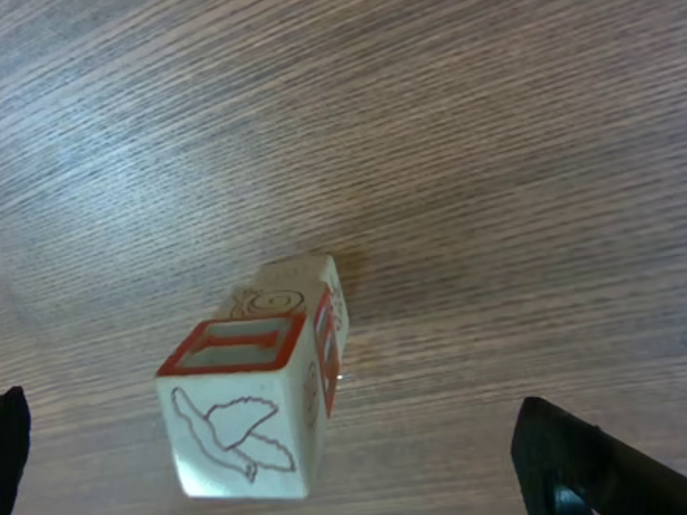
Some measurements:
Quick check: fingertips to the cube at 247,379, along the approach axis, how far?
The forward distance from the fingertips along the gripper's axis to the cube at 247,379 is 0.4 inches.

